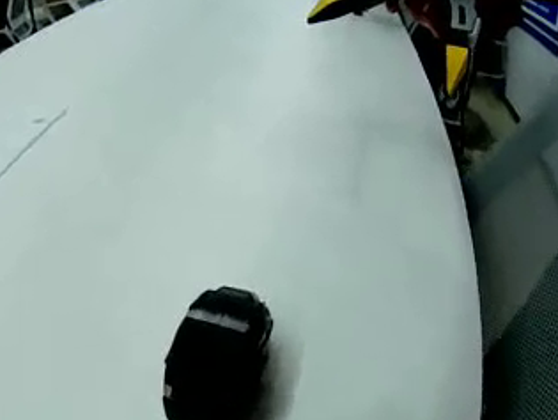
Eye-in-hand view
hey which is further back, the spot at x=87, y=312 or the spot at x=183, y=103 the spot at x=183, y=103
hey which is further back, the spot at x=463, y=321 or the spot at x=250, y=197 the spot at x=250, y=197
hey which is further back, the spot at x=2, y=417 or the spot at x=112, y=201 the spot at x=112, y=201
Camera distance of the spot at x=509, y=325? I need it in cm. about 28.7 centimeters
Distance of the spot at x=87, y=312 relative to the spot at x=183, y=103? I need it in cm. about 34.2 centimeters
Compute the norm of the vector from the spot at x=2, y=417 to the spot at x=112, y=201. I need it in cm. about 24.1 centimeters
